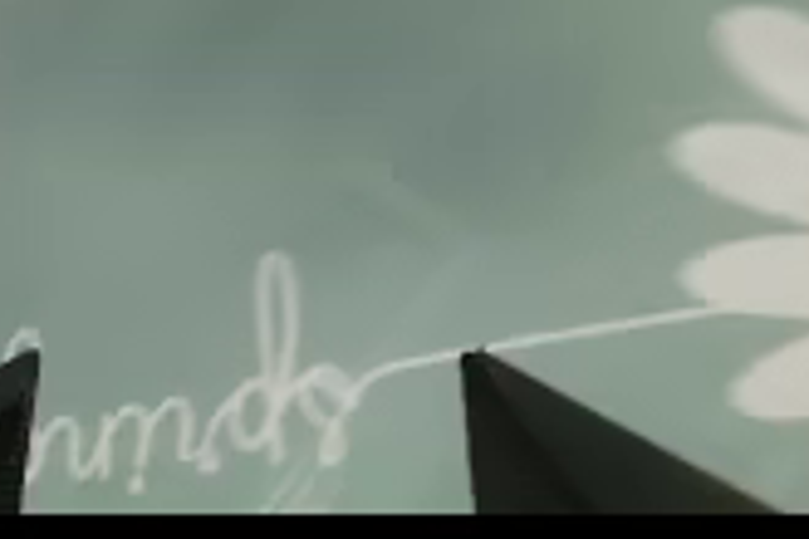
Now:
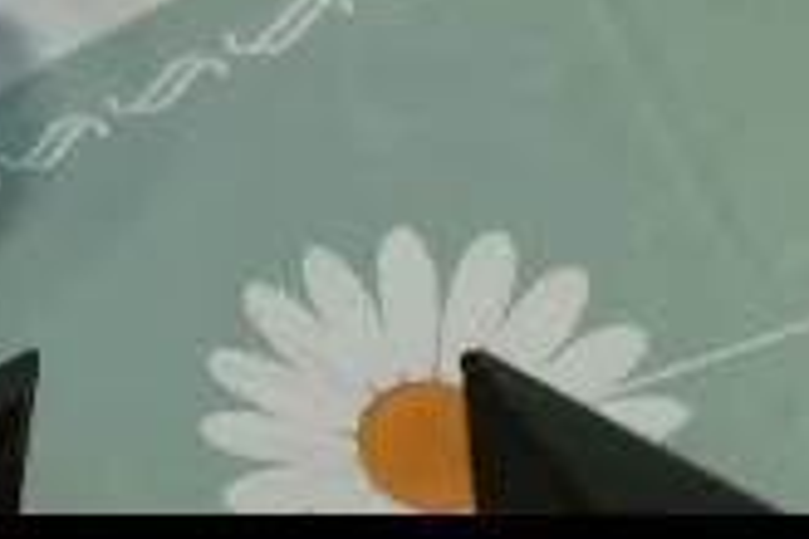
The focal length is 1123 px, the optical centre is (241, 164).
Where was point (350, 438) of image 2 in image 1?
out of view
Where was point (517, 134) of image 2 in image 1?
out of view
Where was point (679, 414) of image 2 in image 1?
out of view
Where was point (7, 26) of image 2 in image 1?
out of view
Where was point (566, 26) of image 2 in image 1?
out of view
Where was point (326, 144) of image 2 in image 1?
out of view
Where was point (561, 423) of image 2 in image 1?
on the gripper
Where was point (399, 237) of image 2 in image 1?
out of view
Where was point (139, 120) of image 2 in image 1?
out of view
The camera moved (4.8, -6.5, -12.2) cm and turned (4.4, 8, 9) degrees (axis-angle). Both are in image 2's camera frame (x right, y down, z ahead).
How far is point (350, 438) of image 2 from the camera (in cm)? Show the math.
Same point in image 1: out of view, so can't triangulate
Depth ~ 29.8 cm
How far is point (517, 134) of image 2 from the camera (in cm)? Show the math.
Same point in image 1: out of view, so can't triangulate
Depth ~ 27.6 cm
